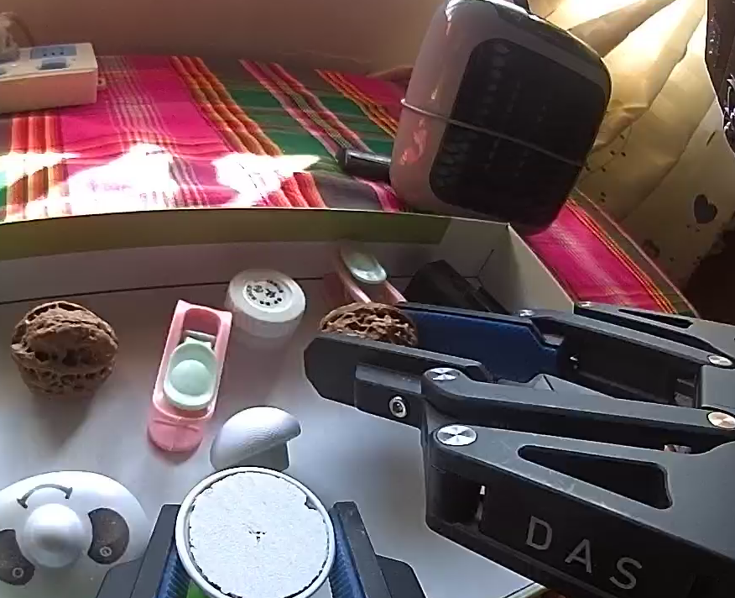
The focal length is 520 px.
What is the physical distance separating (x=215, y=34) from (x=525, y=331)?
1.417 ft

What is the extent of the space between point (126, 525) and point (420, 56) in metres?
0.25

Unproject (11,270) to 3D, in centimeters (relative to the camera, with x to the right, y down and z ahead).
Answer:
(-11.7, -1.4, 14.4)

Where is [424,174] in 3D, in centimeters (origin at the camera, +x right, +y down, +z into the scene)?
(3.2, -6.7, 27.3)

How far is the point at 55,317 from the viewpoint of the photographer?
0.406 feet

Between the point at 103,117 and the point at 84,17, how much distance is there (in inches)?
7.18

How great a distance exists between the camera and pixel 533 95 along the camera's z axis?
25.3cm

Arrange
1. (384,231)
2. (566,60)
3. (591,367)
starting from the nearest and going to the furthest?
(591,367) → (384,231) → (566,60)

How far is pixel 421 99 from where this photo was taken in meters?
0.26

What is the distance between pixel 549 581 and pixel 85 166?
258 millimetres

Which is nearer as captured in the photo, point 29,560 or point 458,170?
point 29,560

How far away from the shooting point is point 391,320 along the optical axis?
5.94 inches

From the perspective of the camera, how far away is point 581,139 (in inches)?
10.82

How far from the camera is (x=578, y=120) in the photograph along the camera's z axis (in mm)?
267

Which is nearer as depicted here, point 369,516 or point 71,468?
point 71,468

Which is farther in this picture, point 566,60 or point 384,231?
point 566,60

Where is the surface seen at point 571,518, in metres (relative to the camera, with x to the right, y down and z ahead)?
(0.031, 0.030, 0.066)

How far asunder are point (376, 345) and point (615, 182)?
69.2cm

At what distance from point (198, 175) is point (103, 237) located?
10.4 cm

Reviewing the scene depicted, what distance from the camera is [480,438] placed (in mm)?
84

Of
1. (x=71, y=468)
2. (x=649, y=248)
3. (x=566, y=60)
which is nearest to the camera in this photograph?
(x=71, y=468)

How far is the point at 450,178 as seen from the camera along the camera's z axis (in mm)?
275

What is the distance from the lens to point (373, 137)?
0.37 m
